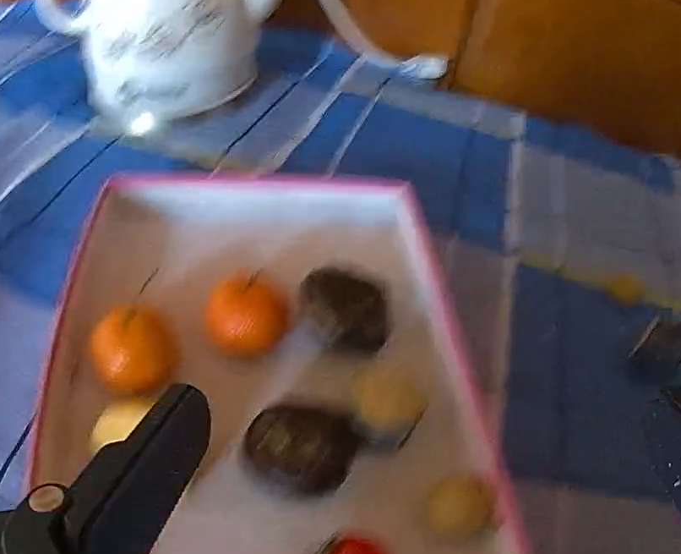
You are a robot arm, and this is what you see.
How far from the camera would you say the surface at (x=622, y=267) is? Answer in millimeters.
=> 341 mm.
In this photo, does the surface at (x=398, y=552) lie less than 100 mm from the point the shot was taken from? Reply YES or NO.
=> NO.
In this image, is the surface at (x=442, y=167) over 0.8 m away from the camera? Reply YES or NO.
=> NO.
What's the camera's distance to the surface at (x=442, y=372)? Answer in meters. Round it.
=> 0.25 m.
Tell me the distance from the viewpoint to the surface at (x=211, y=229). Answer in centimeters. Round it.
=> 31 cm.
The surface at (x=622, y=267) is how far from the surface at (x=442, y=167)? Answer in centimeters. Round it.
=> 16 cm.
